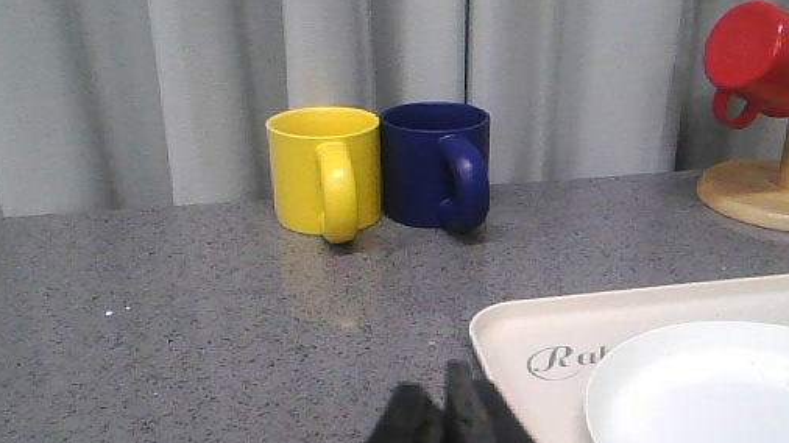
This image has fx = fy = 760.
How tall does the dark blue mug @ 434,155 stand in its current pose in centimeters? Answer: Approx. 8.0cm
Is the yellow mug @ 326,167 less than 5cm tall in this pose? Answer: No
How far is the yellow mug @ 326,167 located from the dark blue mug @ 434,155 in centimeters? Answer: Approx. 8.4cm
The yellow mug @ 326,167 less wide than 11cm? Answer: Yes
